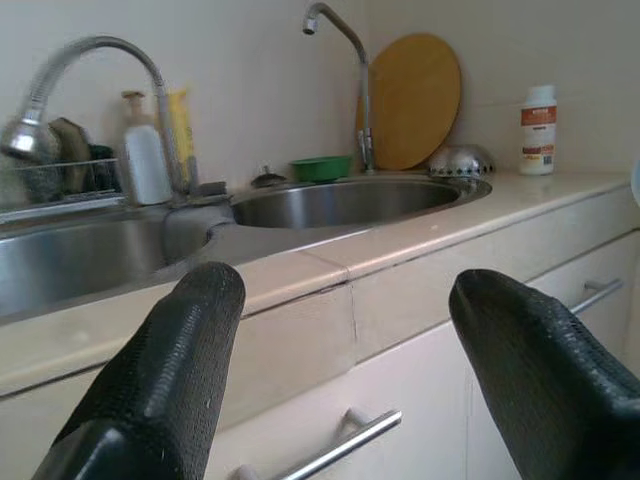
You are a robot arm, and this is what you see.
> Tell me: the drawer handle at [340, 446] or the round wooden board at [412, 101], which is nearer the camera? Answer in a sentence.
Of the drawer handle at [340, 446] and the round wooden board at [412, 101], the camera is closer to the drawer handle.
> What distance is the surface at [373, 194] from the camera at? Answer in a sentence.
The surface at [373, 194] has a depth from the camera of 84.1 centimeters.
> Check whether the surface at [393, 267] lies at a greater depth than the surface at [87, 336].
yes
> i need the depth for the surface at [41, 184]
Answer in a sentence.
From where the picture was taken, the surface at [41, 184] is about 63.1 centimeters away.
